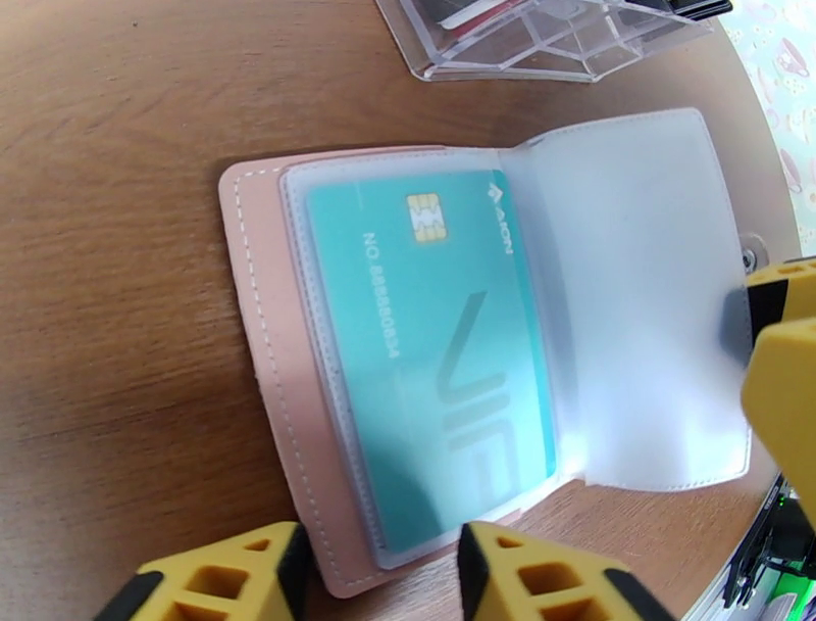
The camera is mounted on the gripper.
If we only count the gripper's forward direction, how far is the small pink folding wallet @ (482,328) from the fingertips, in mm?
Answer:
About 35 millimeters.
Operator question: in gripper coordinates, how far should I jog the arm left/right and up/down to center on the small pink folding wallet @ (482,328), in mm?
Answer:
Right 21 millimeters, up 34 millimeters.
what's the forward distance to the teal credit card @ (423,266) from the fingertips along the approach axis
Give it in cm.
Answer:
About 3.7 centimeters.
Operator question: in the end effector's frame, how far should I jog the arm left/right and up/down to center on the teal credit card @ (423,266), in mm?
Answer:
Right 6 millimeters, up 50 millimeters.
